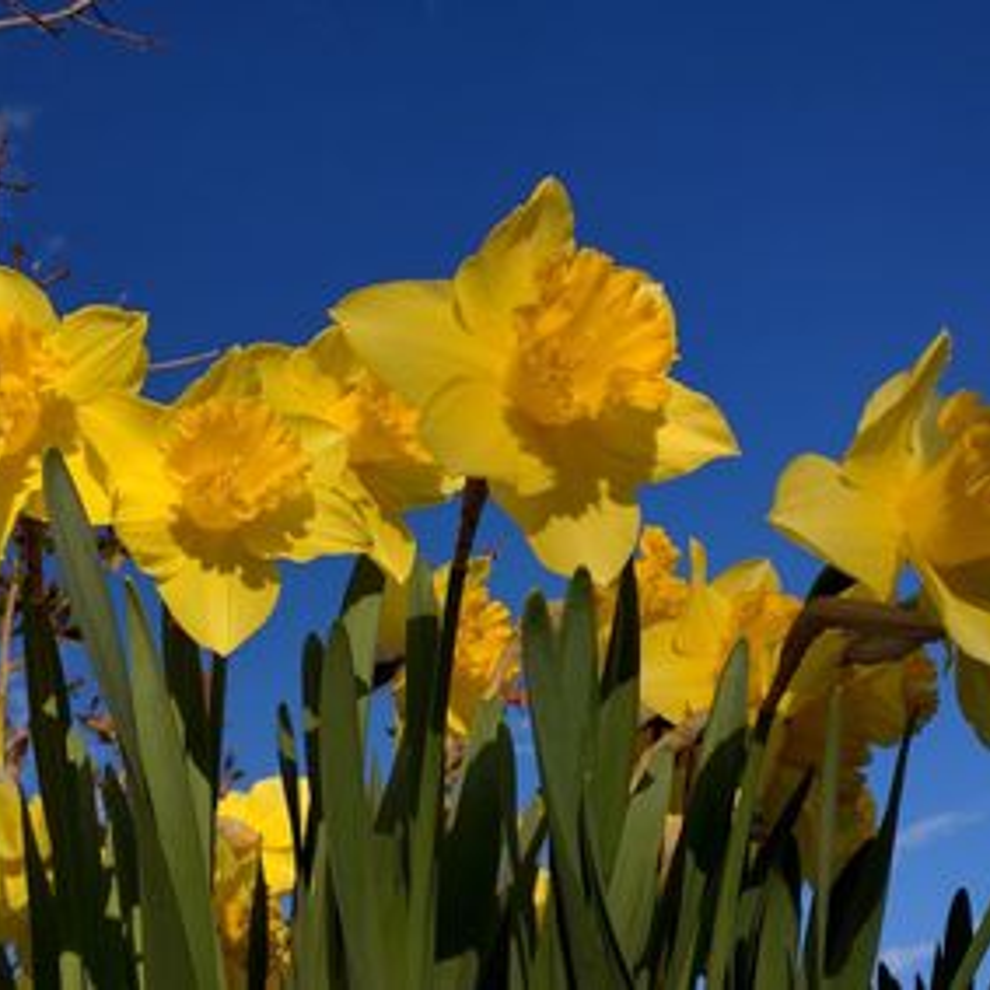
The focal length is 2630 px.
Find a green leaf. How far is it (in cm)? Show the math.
Location: (617, 722)
Edges: (620, 935), (631, 568)
Apparent span = √((631 − 620)² + (935 − 568)²) = 367 px
Physical span ≈ 8.5 cm
Distance = focal length × physical span / apparent span = 2630 × 8.5 / 367 = 60.9 cm
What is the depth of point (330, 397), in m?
0.64
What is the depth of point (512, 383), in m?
0.60
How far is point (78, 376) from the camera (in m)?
0.59
